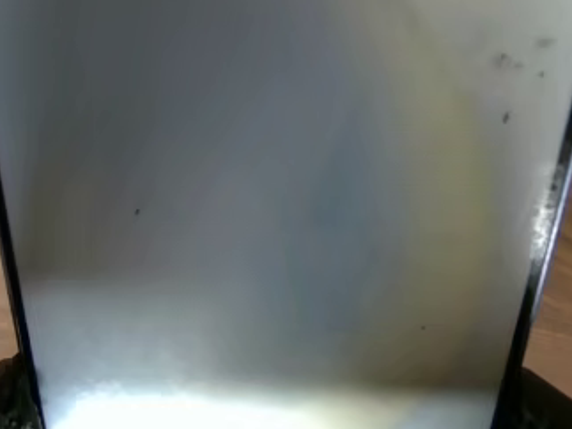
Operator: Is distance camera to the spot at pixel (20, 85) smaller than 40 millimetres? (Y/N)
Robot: N
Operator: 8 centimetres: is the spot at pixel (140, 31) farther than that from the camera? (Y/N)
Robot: N
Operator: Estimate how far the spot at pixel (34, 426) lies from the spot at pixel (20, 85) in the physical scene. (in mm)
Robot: approx. 54 millimetres
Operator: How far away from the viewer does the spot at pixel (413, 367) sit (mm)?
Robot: approx. 84 millimetres
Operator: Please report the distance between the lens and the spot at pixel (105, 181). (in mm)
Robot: approx. 72 millimetres
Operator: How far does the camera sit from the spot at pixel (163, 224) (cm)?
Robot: approx. 7 centimetres
